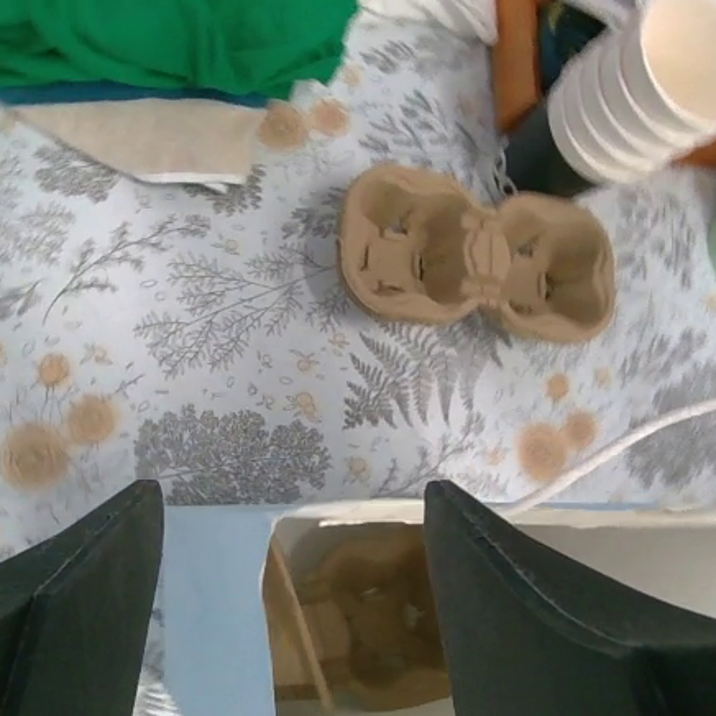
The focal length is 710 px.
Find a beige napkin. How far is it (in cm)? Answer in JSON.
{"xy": [161, 140], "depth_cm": 45.2}
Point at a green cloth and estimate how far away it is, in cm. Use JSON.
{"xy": [238, 43], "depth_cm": 42.8}
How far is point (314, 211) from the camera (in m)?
0.513
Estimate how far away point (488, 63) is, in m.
0.582
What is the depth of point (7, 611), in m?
0.077
